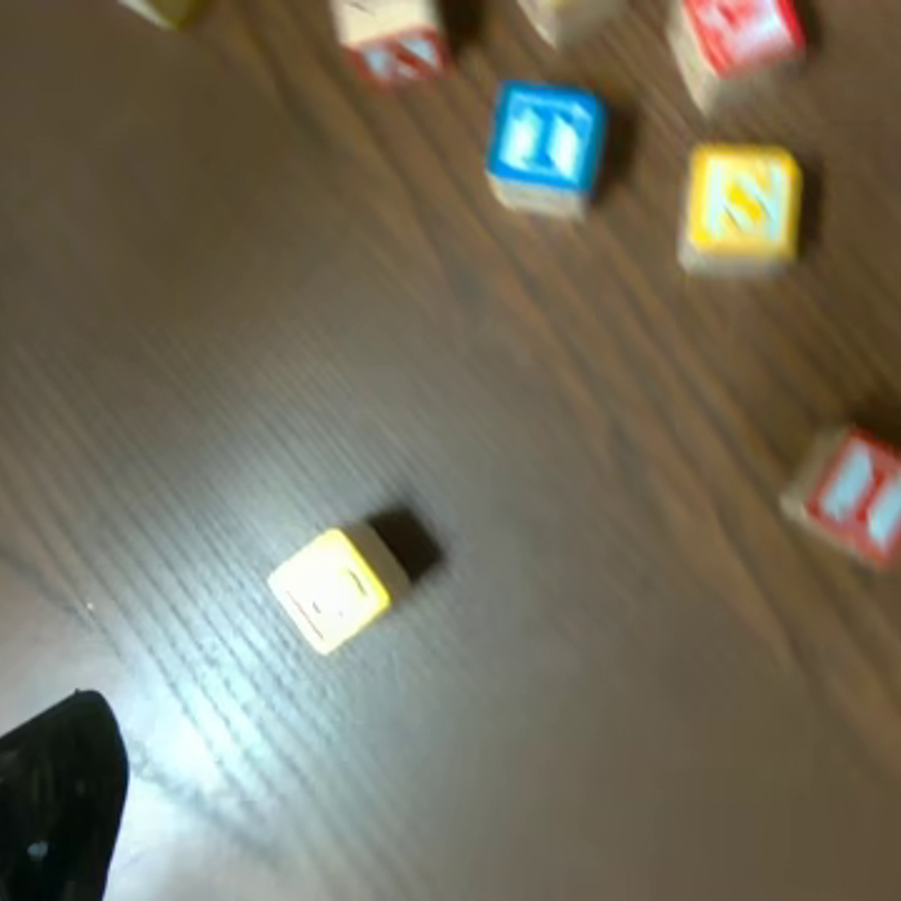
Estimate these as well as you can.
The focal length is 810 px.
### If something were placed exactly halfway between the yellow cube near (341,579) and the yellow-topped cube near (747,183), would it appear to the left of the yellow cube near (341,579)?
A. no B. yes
A

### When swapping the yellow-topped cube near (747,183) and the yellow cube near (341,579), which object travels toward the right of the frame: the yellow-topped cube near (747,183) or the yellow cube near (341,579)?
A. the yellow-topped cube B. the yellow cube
B

